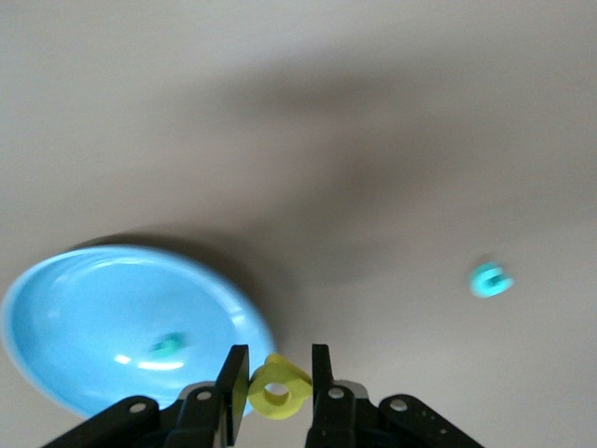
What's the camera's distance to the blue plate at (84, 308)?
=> 27.8 centimeters
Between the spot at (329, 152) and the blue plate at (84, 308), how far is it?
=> 22.2 centimeters
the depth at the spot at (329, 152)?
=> 22.1 centimeters
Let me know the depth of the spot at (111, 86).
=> 20.4 centimeters
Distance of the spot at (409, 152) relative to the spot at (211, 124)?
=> 12.0 centimeters
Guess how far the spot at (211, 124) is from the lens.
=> 21.4 centimeters
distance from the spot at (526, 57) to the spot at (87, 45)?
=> 23.8 centimeters
